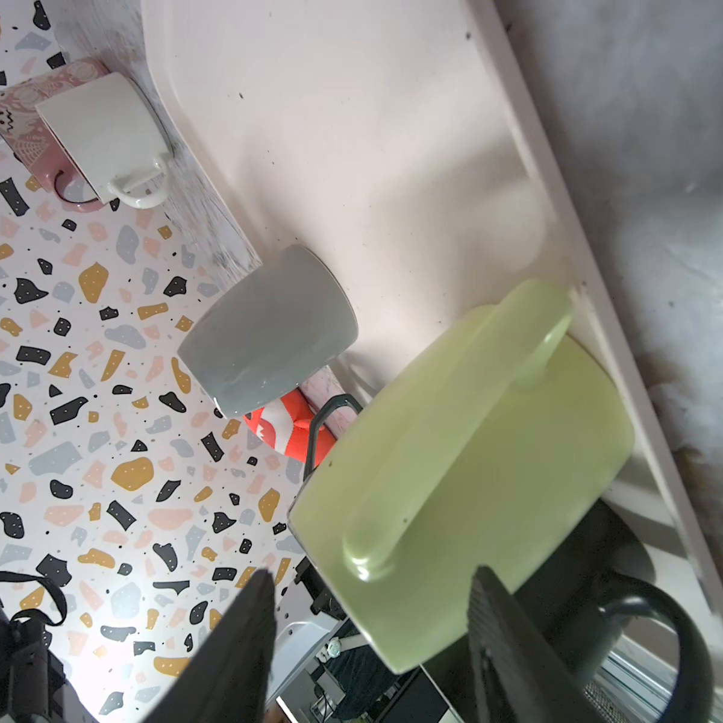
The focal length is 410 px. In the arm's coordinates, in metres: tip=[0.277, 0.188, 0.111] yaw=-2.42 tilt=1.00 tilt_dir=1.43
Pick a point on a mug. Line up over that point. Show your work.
Mug: pixel (101, 122)
Spot straight below the gripper: (610, 354)
Offset right in the image ≈ -0.412 m
Offset up in the image ≈ -0.097 m (measured in the arm's xy plane; from this camera angle, the point appears above the landing spot)
Image right, in the arm's axes = (cos(yaw), sin(yaw)) = (cos(-2.42), sin(-2.42)) = (-0.751, -0.661)
Image up, in the arm's axes = (-sin(yaw), cos(yaw)) = (0.661, -0.751)
Move = offset right * image right + offset up * image up = -0.412 * (-0.751, -0.661) + (-0.097) * (0.661, -0.751) = (0.245, 0.345) m
Target = tip + move = (0.277, 0.188) + (0.245, 0.345) = (0.522, 0.533) m
Distance to move = sqrt(0.245^2 + 0.345^2) = 0.423 m
Lined up before moving (within 0.02 m)? 0.423 >= 0.02, so no
